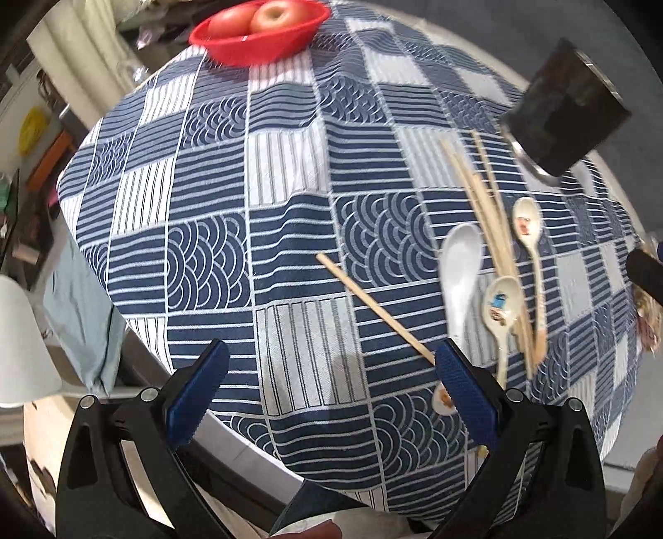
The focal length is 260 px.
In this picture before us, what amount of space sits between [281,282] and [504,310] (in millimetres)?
178

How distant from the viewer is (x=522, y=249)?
0.190 metres

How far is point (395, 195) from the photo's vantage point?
19.4 cm

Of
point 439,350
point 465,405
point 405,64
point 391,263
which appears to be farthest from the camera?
point 405,64

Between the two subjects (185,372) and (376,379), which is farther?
(376,379)

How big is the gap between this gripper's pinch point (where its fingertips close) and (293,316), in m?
0.045

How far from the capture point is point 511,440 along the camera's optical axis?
4.4 centimetres

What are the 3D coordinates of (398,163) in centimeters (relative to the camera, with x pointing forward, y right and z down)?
(20.1, 5.8, -9.1)

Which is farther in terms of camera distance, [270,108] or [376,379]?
[270,108]

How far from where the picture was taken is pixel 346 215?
0.617 ft

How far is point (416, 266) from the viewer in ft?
0.596

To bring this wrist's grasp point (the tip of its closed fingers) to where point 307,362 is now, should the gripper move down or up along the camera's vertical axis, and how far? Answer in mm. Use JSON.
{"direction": "down", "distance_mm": 27}

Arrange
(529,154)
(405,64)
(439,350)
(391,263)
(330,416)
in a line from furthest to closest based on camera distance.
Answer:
(405,64), (529,154), (391,263), (330,416), (439,350)

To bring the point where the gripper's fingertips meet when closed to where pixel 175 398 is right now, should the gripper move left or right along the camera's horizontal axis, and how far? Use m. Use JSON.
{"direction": "left", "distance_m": 0.050}

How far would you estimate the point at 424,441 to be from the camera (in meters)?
0.151

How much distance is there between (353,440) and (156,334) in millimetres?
165

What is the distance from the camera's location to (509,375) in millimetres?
164

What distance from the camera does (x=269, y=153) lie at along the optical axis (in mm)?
196

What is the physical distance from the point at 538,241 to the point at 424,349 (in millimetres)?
170

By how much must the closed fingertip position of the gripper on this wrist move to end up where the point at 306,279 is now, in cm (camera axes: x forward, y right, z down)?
(4.4, -1.6, -2.8)

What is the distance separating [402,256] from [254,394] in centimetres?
14.4

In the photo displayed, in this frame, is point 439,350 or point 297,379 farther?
point 297,379

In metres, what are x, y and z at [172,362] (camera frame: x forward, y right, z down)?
(0.156, -0.118, 0.070)

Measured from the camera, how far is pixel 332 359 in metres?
0.164

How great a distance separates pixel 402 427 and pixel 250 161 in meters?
0.240

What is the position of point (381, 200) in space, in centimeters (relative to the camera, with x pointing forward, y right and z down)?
(19.2, 4.0, -5.5)

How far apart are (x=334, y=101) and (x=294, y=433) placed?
0.947 ft
